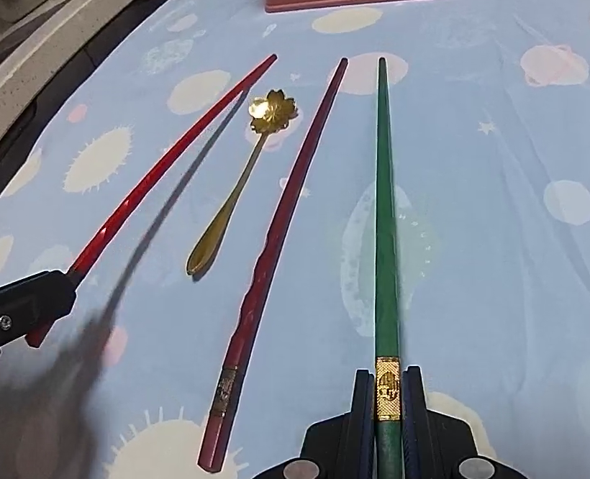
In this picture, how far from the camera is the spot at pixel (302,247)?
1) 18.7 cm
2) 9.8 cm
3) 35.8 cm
1
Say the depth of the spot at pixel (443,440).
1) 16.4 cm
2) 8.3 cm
2
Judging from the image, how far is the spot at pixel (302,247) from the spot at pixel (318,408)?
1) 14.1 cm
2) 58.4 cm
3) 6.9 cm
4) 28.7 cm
3
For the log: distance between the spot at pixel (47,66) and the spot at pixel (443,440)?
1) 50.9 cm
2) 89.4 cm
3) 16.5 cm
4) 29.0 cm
1
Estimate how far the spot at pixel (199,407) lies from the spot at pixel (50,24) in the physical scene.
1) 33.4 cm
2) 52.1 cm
2
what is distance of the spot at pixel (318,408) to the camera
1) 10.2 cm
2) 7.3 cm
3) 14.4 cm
3
